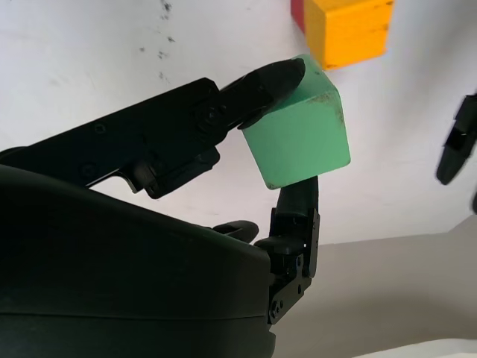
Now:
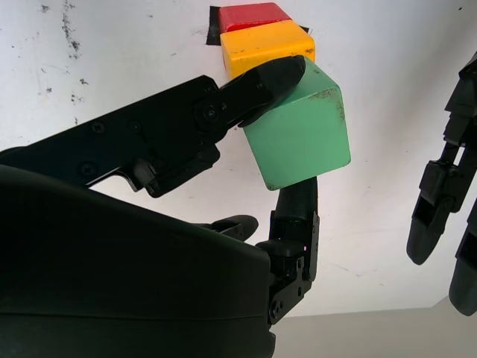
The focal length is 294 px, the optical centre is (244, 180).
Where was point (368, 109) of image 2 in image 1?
[413, 49]
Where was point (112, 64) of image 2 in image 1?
[195, 22]
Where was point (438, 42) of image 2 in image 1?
out of view
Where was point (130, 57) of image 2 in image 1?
[211, 14]
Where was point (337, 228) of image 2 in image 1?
[371, 164]
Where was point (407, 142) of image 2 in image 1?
[445, 79]
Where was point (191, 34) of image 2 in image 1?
out of view
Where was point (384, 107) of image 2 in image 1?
[428, 46]
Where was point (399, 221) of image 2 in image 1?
[429, 155]
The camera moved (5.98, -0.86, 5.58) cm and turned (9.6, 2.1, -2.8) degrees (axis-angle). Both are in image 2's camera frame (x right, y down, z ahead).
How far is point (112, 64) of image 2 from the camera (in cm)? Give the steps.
Match in image 1: (195, 22)
Lens distortion: small
Corrected for the turn = (195, 22) rotated by (-9.6, -2.1, 2.8) degrees = (194, 78)
Disparity in x = 194 - 112 = 82 px
Pixels from centre = 194 - 244 = -50 px
Depth = (focal length * move right - pixels from centre * move ahead) / disparity = (294 * 5.98 - (-50) * 5.58) / 82 = (1758.12 - (-279)) / 82 = 2037.12 / 82 = 24.8 cm
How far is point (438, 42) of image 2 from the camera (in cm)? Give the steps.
Match in image 1: out of view, so can't triangulate
Estimated depth: about 28.3 cm
